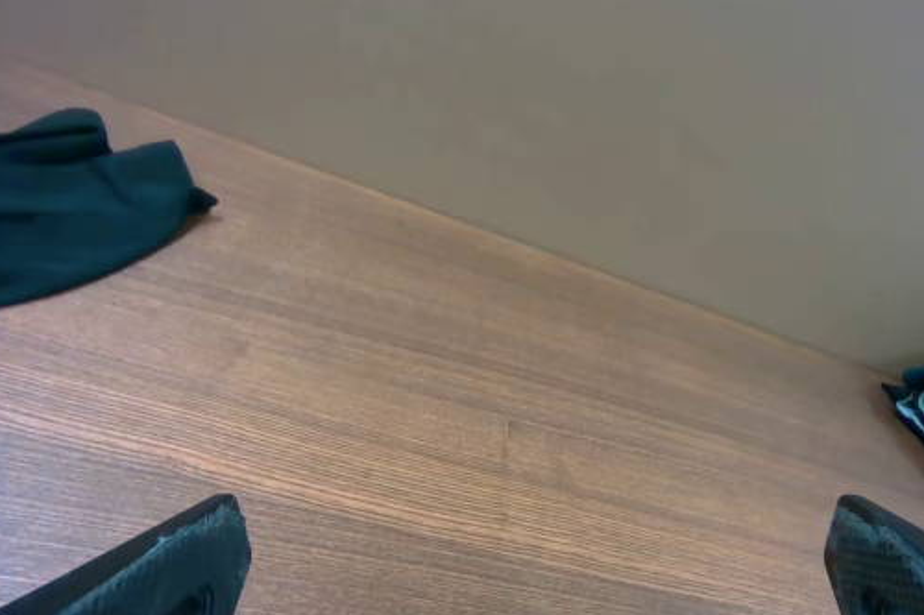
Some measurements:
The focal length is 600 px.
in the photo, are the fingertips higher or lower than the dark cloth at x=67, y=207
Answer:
lower
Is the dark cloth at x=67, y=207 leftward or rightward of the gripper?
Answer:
left
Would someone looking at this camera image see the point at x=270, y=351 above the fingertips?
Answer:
yes
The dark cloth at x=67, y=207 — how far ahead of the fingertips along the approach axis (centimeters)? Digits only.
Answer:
28.6
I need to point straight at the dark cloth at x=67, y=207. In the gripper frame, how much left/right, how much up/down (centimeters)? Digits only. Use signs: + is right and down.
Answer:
-29.3, 3.0
